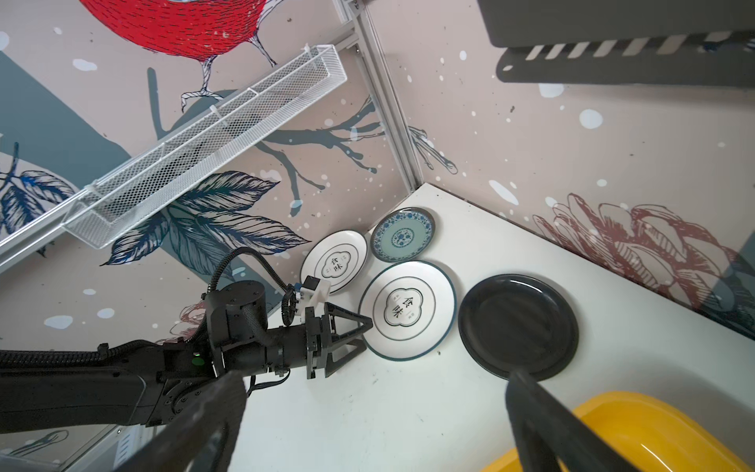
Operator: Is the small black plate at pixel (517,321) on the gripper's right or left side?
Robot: right
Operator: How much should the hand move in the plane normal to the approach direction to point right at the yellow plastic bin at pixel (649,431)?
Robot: 25.6 centimeters right; 17.9 centimeters down.
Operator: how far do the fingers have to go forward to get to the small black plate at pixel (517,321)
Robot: 23.1 centimeters.
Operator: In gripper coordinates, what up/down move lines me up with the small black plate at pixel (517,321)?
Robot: 19.3 centimeters down.
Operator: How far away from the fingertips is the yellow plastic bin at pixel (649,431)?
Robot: 32.4 centimeters.
